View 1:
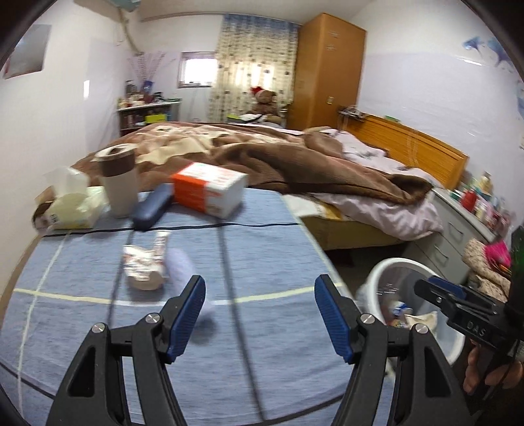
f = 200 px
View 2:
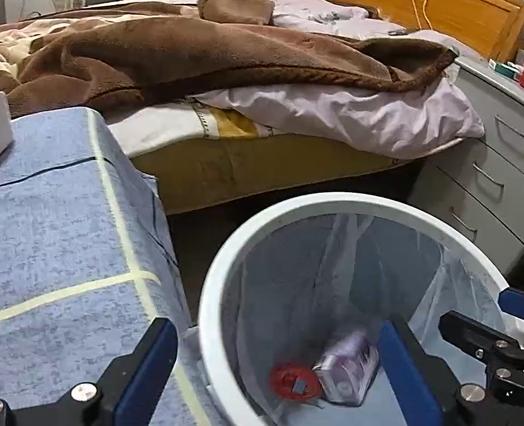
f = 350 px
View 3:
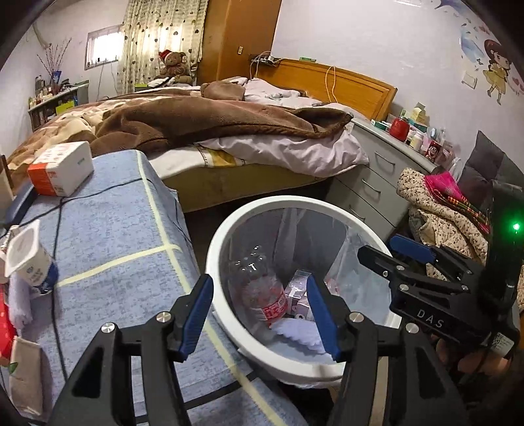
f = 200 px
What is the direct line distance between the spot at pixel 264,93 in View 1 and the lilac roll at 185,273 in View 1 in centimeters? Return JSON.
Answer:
{"answer_cm": 261.7}
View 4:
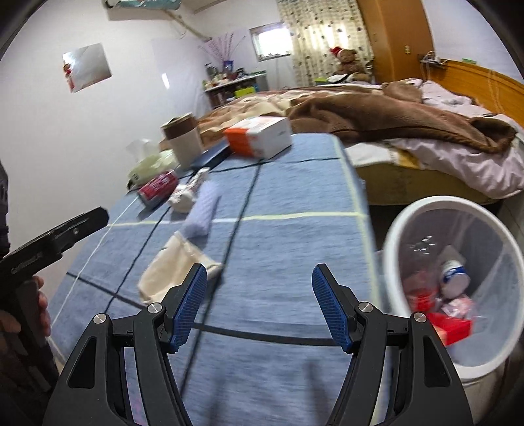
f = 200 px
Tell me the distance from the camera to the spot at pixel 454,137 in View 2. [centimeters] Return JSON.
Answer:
{"answer_cm": 71.3}
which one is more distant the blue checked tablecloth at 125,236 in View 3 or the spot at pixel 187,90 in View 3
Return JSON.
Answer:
{"answer": "spot at pixel 187,90 in View 3"}
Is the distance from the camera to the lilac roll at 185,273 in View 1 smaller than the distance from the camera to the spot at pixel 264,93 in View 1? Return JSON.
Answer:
{"answer": true}
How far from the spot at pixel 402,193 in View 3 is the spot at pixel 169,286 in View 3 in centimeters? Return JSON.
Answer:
{"answer_cm": 64.8}
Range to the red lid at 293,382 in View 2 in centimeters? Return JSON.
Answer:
{"answer_cm": 30.3}
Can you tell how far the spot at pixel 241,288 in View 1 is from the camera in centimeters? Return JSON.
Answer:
{"answer_cm": 25.5}
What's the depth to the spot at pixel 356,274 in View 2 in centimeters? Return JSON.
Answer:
{"answer_cm": 32.9}
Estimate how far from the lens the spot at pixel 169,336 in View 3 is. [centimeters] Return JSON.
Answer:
{"answer_cm": 6.7}
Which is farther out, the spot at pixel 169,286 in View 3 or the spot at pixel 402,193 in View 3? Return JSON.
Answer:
{"answer": "spot at pixel 402,193 in View 3"}
